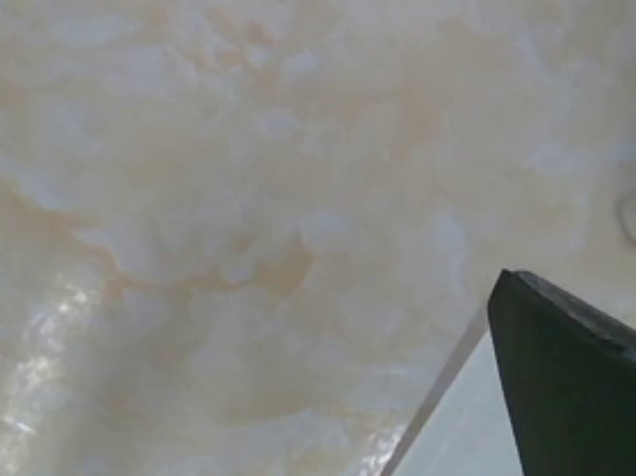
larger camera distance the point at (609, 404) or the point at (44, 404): The point at (44, 404)
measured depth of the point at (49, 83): 27.3 cm
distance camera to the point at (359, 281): 28.2 cm
